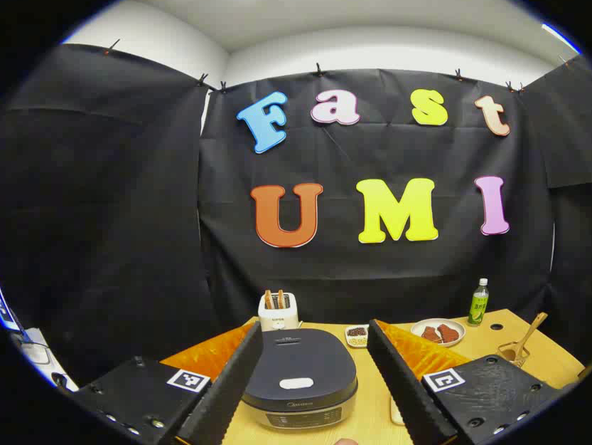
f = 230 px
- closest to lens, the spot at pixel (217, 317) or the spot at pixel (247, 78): The spot at pixel (217, 317).
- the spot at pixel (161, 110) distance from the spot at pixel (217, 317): 1153 mm.
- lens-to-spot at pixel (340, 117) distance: 921 mm.
